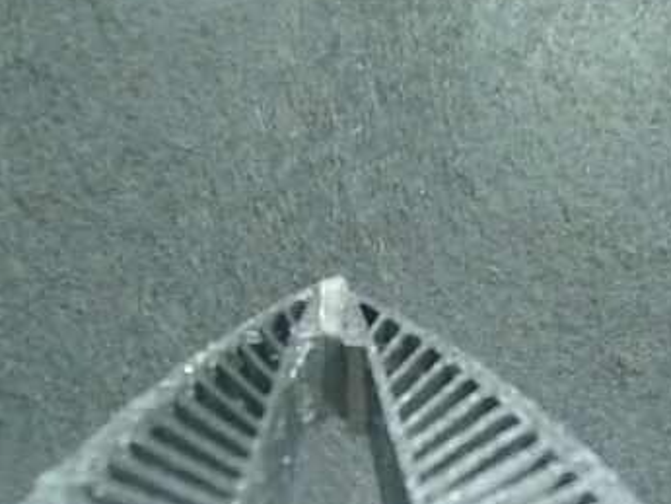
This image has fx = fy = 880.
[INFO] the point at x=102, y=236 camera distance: 157 millimeters
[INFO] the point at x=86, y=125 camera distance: 161 millimeters
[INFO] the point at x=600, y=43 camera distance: 158 millimeters
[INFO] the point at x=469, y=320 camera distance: 150 millimeters
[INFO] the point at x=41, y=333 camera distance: 155 millimeters
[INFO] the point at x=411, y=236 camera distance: 153 millimeters
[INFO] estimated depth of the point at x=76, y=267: 156 millimeters
